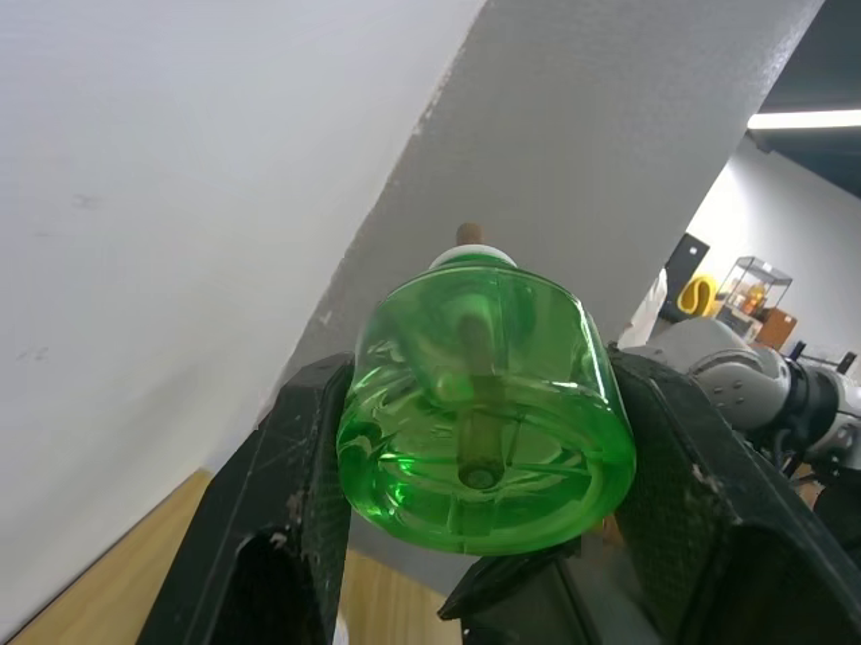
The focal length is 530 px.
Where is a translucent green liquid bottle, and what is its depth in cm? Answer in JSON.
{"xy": [486, 444], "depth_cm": 7.5}
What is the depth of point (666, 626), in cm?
6.7
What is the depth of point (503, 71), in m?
0.605
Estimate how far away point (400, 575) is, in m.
0.502
